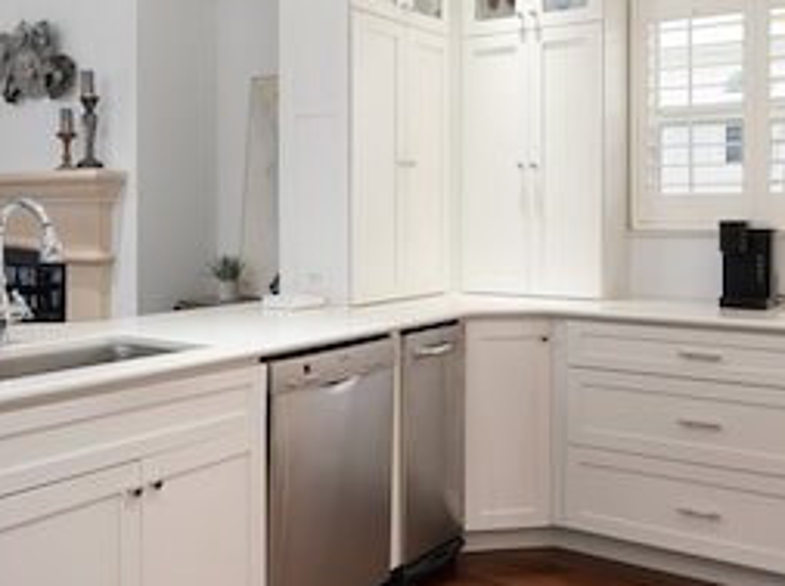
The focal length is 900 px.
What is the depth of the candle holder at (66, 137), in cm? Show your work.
Opposite edges: (65, 106), (67, 169)
Actual span ≈ 35.7 cm
Span in pixels = √((67 - 65)² + (169 - 106)²) = 63 px
Depth = focal length · actual span / span in pixels = 900 · 35.7 / 63 = 510.0 cm
